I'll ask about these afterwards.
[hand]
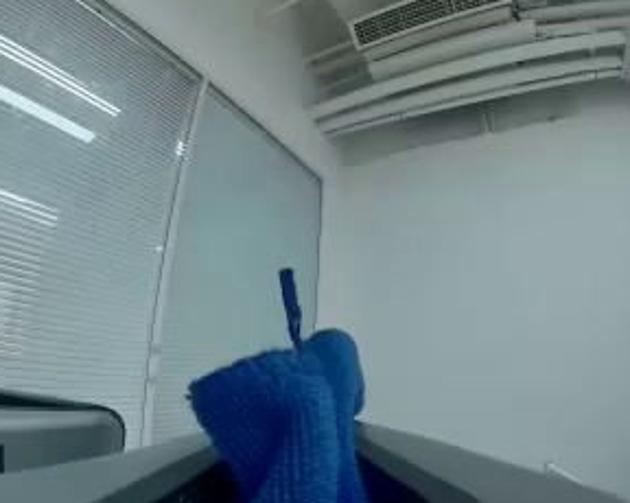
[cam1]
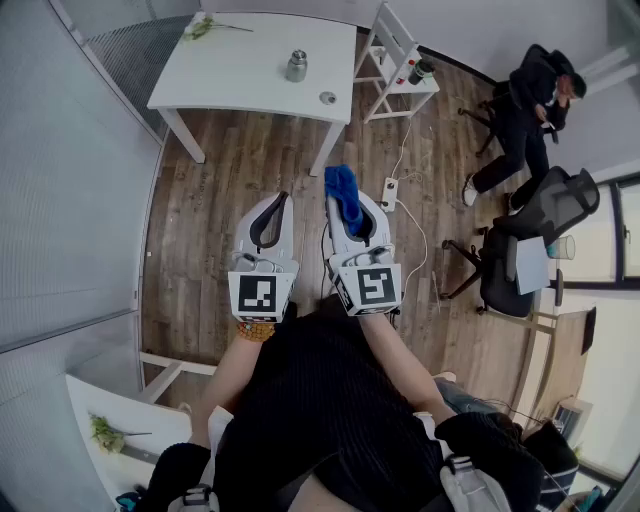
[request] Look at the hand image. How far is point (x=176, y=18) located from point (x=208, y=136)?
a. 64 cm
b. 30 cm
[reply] a
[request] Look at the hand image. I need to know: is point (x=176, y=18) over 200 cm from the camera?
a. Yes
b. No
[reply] b
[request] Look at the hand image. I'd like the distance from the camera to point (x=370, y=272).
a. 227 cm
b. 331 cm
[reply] a
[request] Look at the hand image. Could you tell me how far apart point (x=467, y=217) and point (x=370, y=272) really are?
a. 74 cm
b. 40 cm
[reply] a
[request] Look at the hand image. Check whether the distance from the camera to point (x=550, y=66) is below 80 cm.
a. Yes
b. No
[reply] b
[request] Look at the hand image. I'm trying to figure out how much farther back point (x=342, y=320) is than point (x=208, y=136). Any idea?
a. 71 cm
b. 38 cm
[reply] a
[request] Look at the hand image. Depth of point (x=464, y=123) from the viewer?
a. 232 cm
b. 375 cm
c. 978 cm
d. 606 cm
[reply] a
